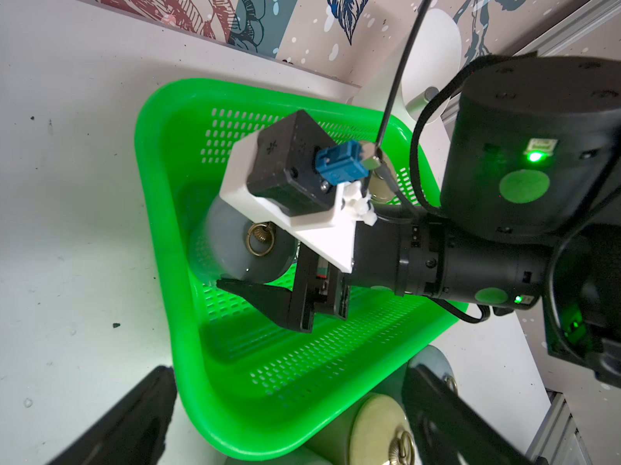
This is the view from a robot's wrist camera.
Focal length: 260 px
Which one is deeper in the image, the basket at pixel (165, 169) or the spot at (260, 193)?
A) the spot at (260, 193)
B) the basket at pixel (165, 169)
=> B)
